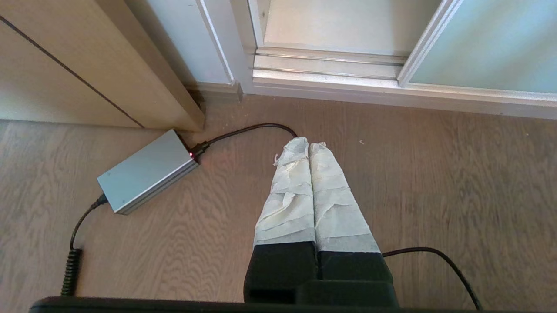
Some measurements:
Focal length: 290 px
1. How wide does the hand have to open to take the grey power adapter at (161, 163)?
around 0.110 metres
